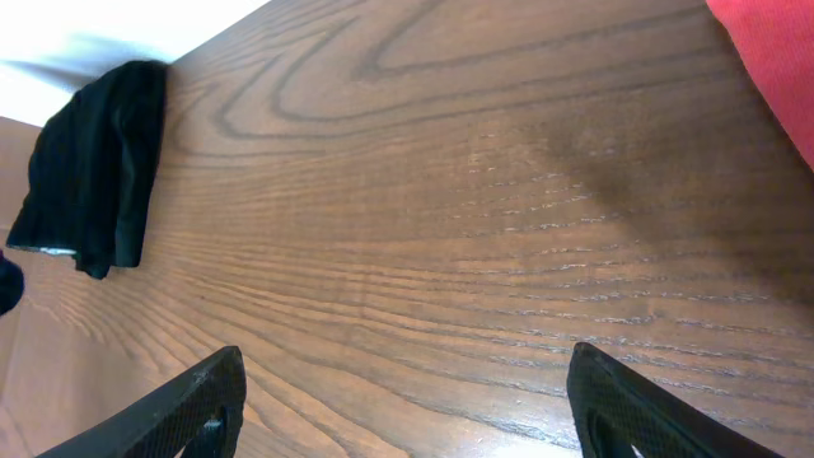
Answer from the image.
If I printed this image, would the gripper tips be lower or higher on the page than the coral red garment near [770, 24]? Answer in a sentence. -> The gripper tips are lower in the image.
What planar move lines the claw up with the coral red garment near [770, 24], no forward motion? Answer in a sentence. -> To center the coral red garment on the tool axis, the gripper moves 0.117 metres right and 0.076 metres up.
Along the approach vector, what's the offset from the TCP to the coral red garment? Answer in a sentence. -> Along the tool axis, the coral red garment sits beyond the tool tip by 0.075 metres.
